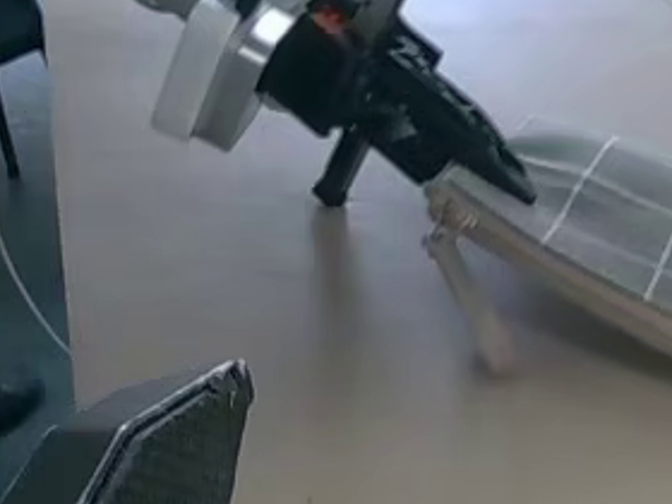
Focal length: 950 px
- point column 385, row 289 camera depth: 36.1 cm.
- camera range gap point column 104, row 85 over point column 416, row 459: 19.0 cm.
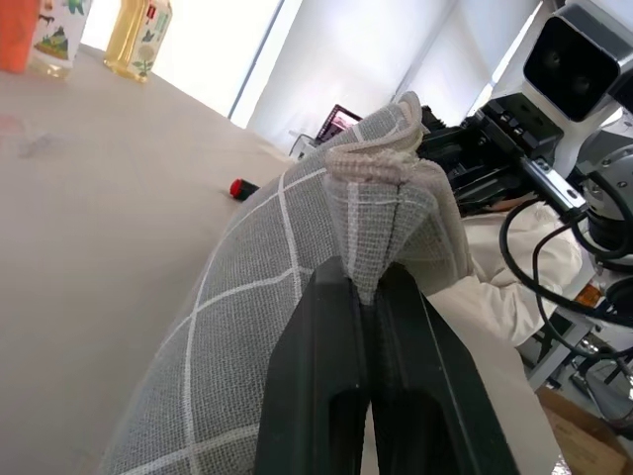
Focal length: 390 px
- point column 240, row 406 camera depth: 8.5 cm.
- camera range gap point column 250, row 260 over point column 213, row 336: 2.2 cm.
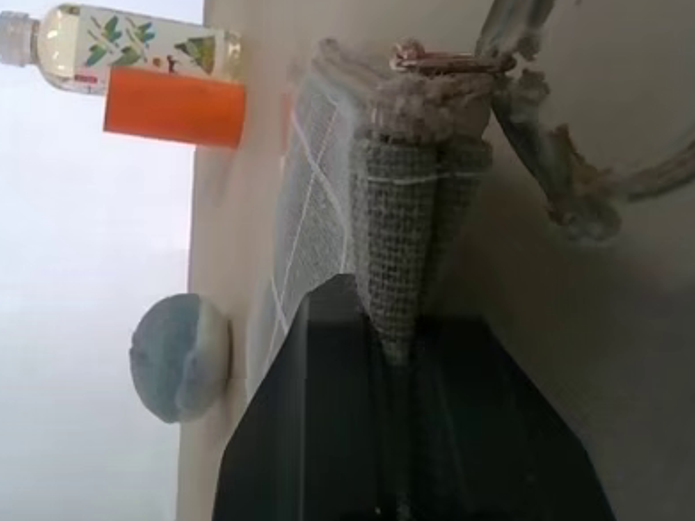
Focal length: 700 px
- point column 96, row 491 camera depth: 83.4 cm.
- camera range gap point column 119, row 127 over point column 363, row 267: 41.7 cm.
